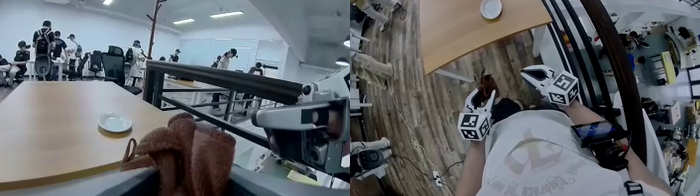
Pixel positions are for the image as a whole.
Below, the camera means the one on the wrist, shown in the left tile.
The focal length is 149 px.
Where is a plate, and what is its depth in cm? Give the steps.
Location: (116, 124)
Edges: (97, 123), (132, 123)
Size in pixels = 132 - 97 = 35 px
True size ≈ 12.5 cm
Distance from the camera = focal length * true size / size in pixels = 149 * 12.5 / 35 = 53.2 cm
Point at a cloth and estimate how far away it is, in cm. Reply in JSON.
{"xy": [187, 180], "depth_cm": 9.2}
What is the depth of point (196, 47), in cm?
528.4
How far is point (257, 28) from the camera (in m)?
4.39
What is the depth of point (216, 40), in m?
4.98
